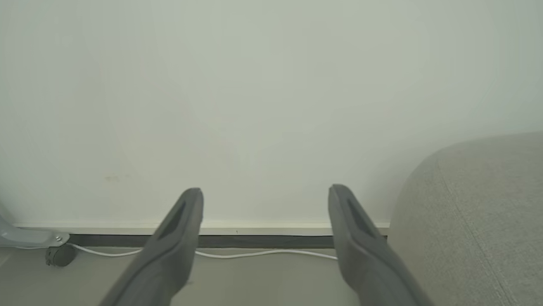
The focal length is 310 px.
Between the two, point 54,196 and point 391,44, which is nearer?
point 391,44

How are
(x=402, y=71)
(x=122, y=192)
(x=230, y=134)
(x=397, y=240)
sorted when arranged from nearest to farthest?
(x=397, y=240) < (x=402, y=71) < (x=230, y=134) < (x=122, y=192)

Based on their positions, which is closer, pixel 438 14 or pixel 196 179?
pixel 438 14

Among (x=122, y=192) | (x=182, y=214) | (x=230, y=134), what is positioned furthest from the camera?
(x=122, y=192)

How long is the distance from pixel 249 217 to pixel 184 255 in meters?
0.63

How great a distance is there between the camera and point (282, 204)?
2.207 ft

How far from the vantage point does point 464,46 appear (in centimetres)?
46.4

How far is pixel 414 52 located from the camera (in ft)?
1.56

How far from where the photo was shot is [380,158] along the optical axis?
582 millimetres

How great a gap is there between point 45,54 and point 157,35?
8.77 inches

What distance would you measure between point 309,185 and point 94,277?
0.56 meters

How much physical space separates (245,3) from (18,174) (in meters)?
0.68

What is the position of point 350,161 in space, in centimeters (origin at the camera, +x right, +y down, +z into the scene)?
(14.7, 1.6, 59.5)

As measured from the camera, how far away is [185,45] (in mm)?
512

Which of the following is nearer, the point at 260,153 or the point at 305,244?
the point at 260,153

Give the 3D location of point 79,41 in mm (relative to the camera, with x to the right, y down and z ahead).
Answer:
(-329, -190, 529)

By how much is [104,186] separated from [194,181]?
224 mm

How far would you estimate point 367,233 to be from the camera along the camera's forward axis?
0.09m

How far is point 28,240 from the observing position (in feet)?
2.51

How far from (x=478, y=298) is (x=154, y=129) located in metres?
0.56

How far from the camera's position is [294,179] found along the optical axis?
0.63 meters

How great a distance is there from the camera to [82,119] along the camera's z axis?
615 mm

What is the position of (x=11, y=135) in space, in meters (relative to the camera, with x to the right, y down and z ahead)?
(-0.572, -0.039, 0.659)
